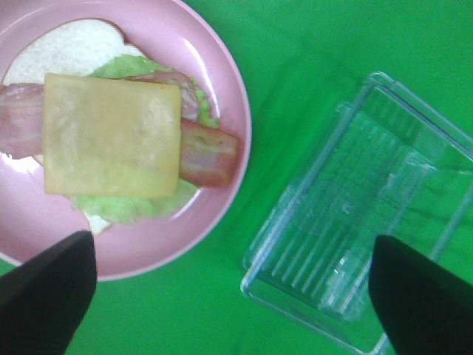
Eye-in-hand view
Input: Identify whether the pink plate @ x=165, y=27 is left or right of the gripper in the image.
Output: left
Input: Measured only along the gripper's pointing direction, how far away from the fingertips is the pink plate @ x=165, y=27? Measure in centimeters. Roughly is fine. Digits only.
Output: 18
